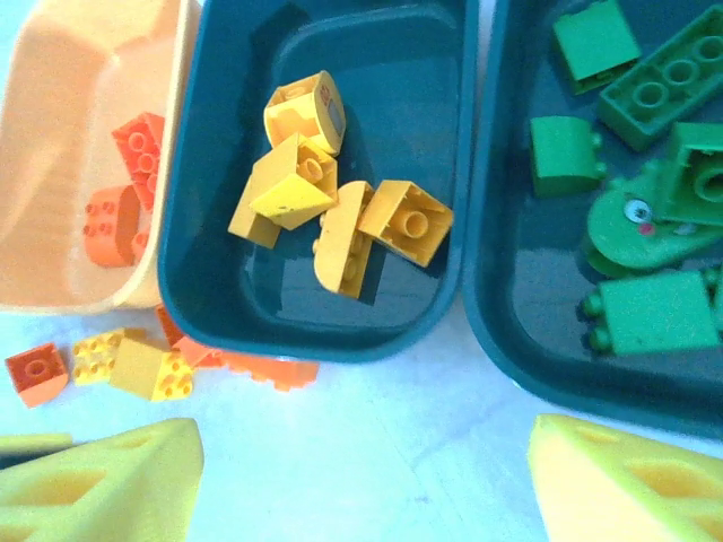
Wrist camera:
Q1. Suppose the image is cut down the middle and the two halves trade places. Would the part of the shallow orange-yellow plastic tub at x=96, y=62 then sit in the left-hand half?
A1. no

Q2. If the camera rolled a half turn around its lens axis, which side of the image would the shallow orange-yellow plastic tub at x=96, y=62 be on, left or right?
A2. right

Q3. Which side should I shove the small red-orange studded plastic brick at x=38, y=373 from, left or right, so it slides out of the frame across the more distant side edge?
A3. left

